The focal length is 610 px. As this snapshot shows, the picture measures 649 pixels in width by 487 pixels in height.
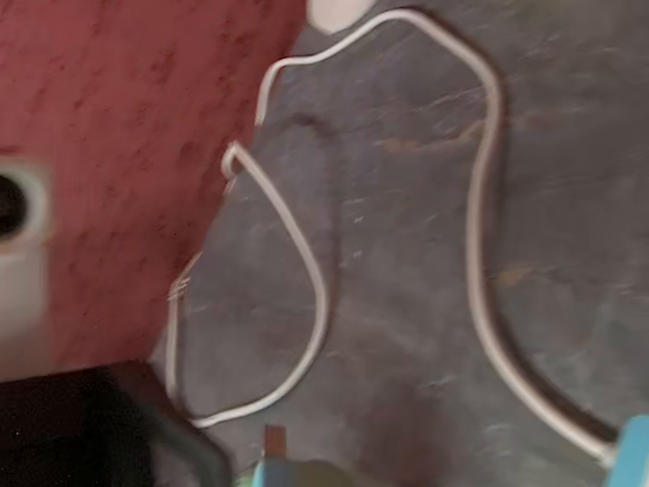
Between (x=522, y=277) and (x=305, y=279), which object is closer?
(x=522, y=277)

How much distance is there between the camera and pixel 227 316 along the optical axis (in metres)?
0.63

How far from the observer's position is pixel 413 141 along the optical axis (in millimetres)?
491

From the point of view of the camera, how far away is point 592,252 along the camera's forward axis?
0.35m

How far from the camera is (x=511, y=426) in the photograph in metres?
0.36

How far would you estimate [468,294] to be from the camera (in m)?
0.41

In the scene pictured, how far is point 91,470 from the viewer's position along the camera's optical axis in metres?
0.21

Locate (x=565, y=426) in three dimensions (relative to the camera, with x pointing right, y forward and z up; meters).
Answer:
(0.121, 0.327, -0.086)

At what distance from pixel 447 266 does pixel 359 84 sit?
21.4cm

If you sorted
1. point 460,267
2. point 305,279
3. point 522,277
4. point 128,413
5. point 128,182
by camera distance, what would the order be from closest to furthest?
point 128,413 → point 522,277 → point 460,267 → point 305,279 → point 128,182

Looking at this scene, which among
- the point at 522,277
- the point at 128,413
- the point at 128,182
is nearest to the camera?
the point at 128,413

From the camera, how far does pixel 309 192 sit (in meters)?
0.58

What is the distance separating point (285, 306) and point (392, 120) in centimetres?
18.1

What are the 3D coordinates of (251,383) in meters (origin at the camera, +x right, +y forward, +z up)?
(-0.069, 0.562, -0.118)

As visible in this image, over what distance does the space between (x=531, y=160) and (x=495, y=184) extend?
28 millimetres

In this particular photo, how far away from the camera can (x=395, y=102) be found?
0.52 meters

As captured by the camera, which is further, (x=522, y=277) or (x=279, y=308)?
(x=279, y=308)

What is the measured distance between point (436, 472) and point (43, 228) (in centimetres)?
28.2

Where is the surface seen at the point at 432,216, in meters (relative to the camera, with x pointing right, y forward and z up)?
(0.077, 0.454, 0.020)

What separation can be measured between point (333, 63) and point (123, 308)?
1.264 ft

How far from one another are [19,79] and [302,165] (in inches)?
12.23

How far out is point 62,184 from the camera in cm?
66.7
